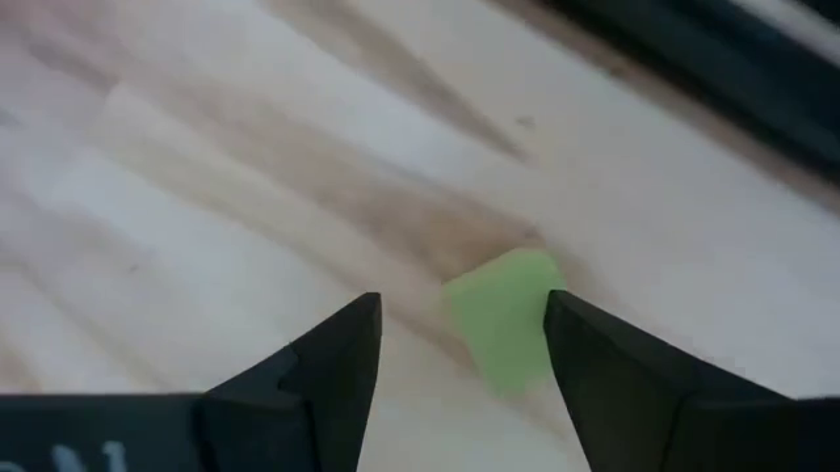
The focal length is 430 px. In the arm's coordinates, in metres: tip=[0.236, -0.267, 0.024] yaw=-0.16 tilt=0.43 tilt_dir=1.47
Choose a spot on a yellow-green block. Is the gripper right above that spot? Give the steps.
Yellow-green block: at (496, 295)
Spot straight below the gripper: (463, 304)
Gap right in the image ≈ 0.010 m
Gap up in the image ≈ 0.003 m
Image right, in the arm's axes = (cos(yaw), sin(yaw)) = (cos(-0.16), sin(-0.16)) = (0.987, -0.159)
Image up, in the arm's axes = (-sin(yaw), cos(yaw)) = (0.159, 0.987)
Move = gap right × image right + gap up × image up = 0.010 × (0.987, -0.159) + 0.003 × (0.159, 0.987) = (0.010, 0.001) m
Goal = tip + move = (0.236, -0.267) + (0.010, 0.001) = (0.246, -0.266) m
Distance to move = √(0.010² + 0.001²) = 0.010 m
Lined up (within 0.02 m)? 0.010 < 0.02, so yes
